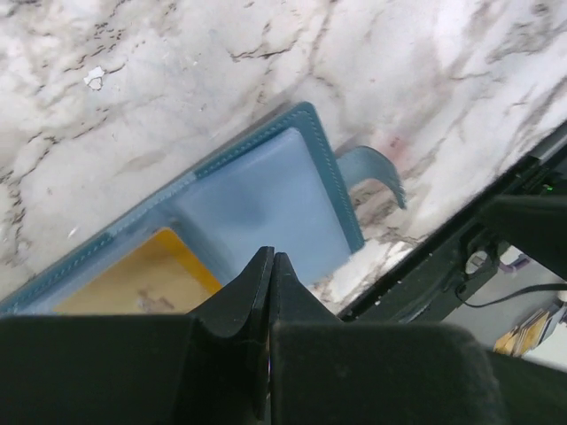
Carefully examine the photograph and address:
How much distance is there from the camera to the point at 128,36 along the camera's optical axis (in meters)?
0.11

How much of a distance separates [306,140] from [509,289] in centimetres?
42.7

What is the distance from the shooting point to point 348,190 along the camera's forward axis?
193 mm

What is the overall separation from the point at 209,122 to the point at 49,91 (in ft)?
0.18

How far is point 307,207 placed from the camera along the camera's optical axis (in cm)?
17.2

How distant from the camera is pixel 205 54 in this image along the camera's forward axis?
5.07 inches

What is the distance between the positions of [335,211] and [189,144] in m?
0.08

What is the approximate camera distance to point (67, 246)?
13.6cm

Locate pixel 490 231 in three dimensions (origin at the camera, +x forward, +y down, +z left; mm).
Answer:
(320, 14, -190)

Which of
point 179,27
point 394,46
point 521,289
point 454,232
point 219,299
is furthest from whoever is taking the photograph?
point 521,289

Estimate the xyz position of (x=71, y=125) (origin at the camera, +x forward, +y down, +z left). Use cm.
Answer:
(11.7, -3.1, 7.3)

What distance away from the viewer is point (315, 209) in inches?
6.86

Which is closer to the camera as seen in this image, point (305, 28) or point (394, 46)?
point (305, 28)

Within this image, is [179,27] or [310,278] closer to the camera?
[179,27]

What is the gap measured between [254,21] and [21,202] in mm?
107

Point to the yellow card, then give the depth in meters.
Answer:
[151, 275], 0.147 meters

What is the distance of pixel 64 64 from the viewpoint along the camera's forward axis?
0.11m

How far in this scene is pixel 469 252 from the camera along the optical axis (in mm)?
320
